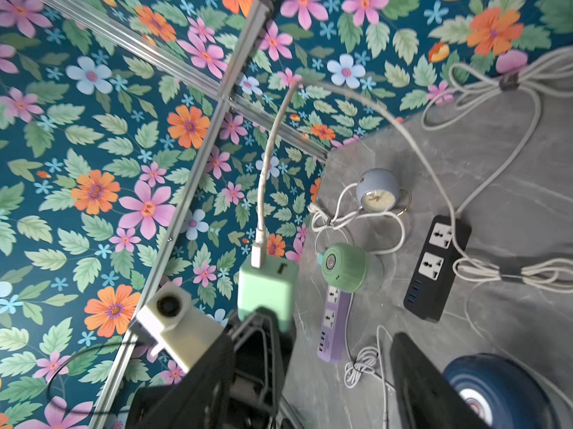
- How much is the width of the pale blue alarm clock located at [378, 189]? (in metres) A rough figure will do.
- ~0.08 m
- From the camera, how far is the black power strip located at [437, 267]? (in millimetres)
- ~378 mm
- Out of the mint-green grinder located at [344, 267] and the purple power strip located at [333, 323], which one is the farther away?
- The purple power strip
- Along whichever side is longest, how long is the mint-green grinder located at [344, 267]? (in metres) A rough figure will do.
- ~0.13 m
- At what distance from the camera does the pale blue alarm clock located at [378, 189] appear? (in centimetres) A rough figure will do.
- ~47 cm
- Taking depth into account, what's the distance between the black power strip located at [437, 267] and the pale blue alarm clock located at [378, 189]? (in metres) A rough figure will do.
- ~0.16 m
